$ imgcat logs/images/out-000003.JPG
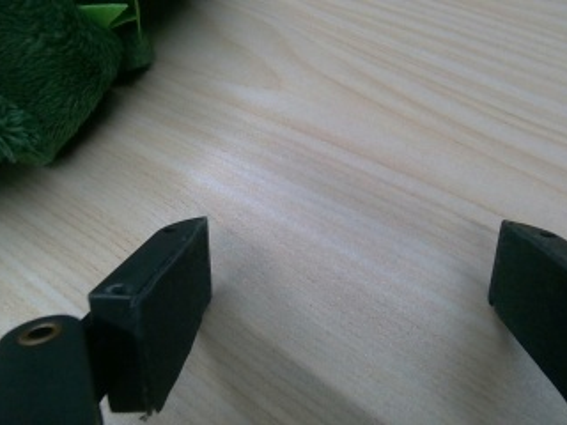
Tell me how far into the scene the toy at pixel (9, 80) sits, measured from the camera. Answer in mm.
About 111 mm from the camera.
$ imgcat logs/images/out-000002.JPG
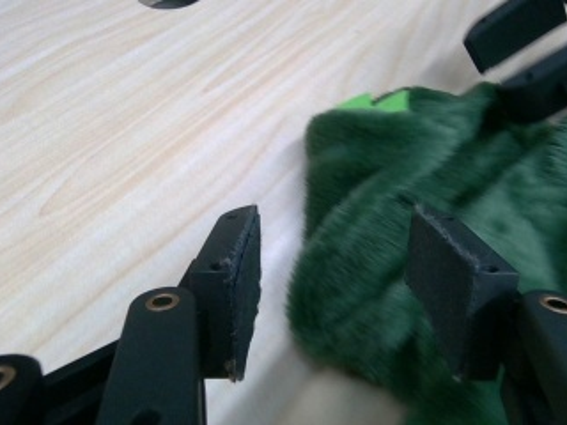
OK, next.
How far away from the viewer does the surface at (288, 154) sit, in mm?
I'd say 186 mm.
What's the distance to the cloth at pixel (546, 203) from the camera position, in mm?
131 mm or so.
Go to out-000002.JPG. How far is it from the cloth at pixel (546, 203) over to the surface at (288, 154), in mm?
They're about 109 mm apart.
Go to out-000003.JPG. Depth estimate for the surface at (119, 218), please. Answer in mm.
120 mm, roughly.
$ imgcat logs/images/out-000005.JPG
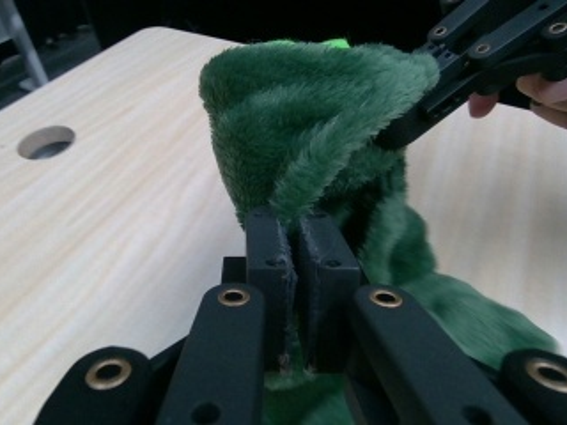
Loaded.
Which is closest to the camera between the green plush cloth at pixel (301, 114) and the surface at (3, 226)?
The green plush cloth at pixel (301, 114) is closer to the camera.
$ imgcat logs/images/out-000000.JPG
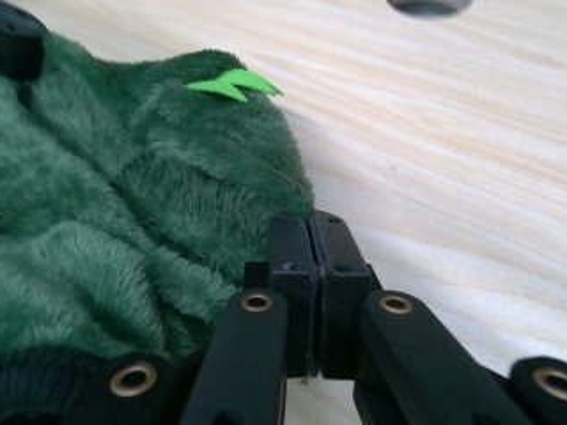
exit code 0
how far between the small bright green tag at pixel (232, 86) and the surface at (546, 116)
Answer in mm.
Just about 143 mm.
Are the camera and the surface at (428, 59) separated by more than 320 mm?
No
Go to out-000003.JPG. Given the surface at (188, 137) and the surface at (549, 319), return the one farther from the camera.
The more distant is the surface at (188, 137).
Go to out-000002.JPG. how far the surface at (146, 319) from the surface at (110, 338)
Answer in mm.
Just about 91 mm.
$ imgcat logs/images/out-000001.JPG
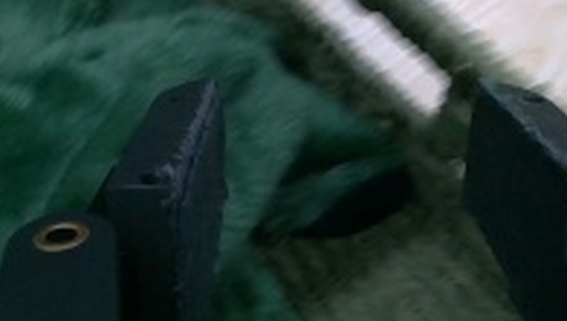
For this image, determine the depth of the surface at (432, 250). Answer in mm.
I'd estimate 232 mm.
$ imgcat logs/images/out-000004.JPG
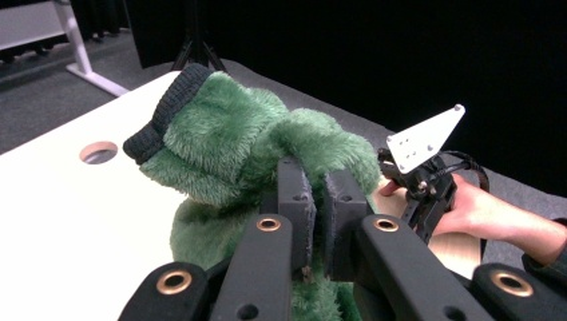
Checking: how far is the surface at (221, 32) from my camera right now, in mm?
The depth is 1544 mm.
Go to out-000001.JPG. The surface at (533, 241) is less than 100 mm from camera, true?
Yes
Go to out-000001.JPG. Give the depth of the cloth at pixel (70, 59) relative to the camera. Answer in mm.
Roughly 191 mm from the viewpoint.
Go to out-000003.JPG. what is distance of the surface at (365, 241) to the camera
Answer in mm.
I'd say 111 mm.
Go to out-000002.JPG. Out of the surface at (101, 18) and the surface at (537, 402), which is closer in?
Should be the surface at (537, 402).
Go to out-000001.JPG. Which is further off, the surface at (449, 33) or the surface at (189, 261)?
The surface at (449, 33), I'd say.
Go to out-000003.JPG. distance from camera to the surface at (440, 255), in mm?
The depth is 107 mm.
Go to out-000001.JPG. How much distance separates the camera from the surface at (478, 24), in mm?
The depth is 268 mm.
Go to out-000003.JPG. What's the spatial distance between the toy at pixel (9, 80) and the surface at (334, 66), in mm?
About 103 mm, straight-line.
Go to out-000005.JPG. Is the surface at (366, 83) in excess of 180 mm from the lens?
No
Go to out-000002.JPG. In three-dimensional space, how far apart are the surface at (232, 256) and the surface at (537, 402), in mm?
It comes to 59 mm.
